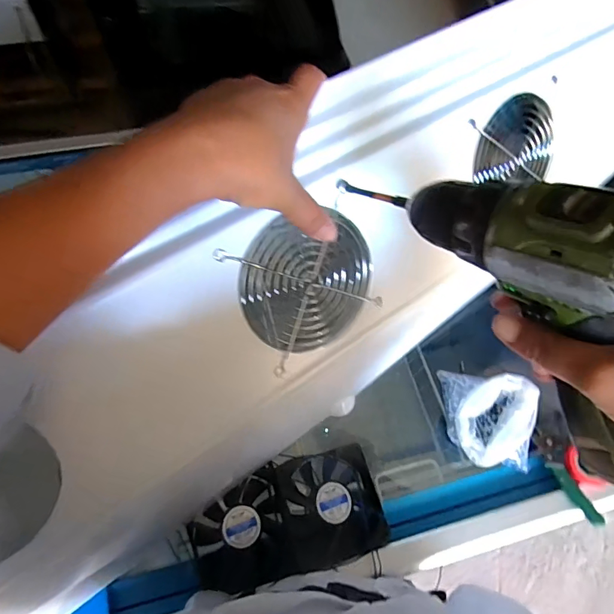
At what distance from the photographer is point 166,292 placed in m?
0.29

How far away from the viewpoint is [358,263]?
0.36 m

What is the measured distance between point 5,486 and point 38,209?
15.2 cm

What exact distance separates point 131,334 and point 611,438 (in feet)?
0.94

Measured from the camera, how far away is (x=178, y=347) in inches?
11.85

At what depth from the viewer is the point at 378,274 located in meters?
0.37

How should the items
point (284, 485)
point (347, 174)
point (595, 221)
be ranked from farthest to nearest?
point (284, 485), point (347, 174), point (595, 221)

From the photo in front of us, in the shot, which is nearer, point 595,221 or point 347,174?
point 595,221

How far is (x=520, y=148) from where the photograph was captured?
1.370 feet

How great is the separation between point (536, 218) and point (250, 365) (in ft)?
0.71

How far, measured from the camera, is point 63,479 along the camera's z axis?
28.6 cm

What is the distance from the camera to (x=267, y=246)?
319 millimetres

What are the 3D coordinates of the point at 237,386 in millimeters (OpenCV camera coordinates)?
(-52, 60, 337)

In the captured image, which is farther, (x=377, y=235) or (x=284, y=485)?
(x=284, y=485)

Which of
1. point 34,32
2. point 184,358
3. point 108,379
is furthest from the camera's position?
point 34,32

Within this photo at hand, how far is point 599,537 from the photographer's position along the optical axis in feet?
4.32

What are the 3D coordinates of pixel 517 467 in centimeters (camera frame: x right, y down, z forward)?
(28.8, 21.8, 61.1)

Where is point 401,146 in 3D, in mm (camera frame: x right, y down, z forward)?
(75, -128, 357)

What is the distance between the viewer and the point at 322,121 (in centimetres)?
33.0

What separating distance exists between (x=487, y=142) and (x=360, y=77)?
0.450 feet

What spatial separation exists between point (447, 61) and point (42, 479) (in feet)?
1.37

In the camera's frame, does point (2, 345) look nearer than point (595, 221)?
No
